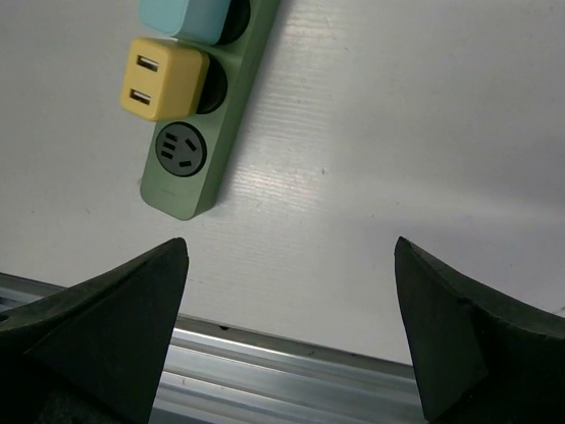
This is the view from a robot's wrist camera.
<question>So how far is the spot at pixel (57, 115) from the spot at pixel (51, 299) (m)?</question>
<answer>0.277m.</answer>
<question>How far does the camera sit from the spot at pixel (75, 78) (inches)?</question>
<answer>12.1in.</answer>
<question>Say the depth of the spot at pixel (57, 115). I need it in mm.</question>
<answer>322mm.</answer>
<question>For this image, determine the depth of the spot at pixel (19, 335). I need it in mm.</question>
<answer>67mm.</answer>
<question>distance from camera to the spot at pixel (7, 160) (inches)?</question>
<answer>13.7in.</answer>
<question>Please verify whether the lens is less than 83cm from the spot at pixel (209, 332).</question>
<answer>Yep.</answer>
